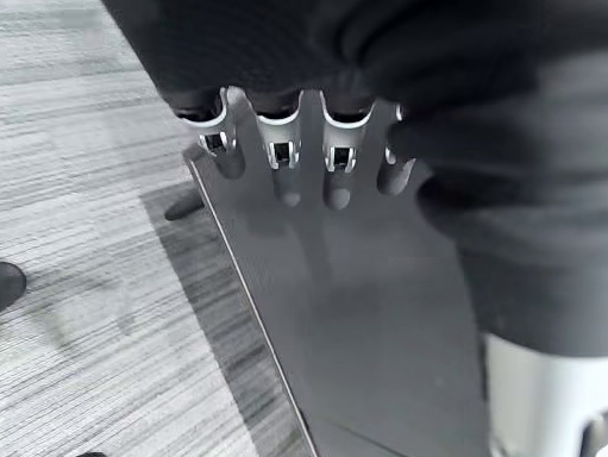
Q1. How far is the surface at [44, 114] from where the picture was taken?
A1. 59.6 cm.

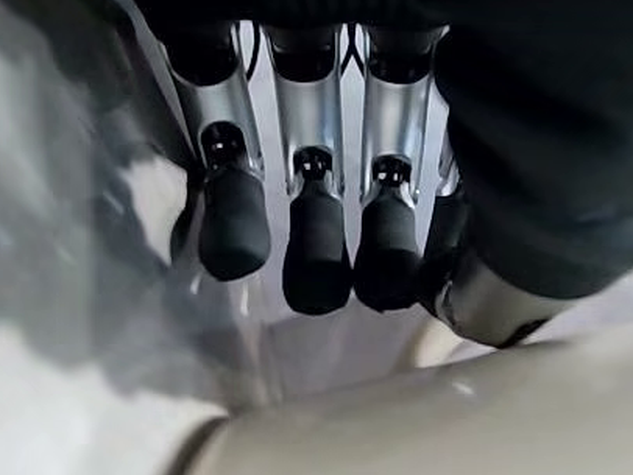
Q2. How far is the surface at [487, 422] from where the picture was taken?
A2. 7.5 cm.

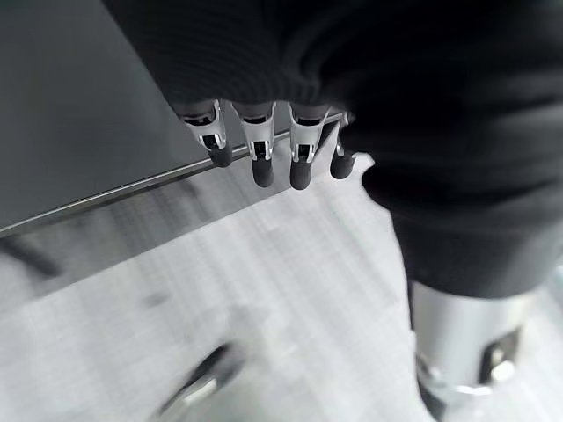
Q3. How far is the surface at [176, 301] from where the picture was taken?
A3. 60.1 cm.

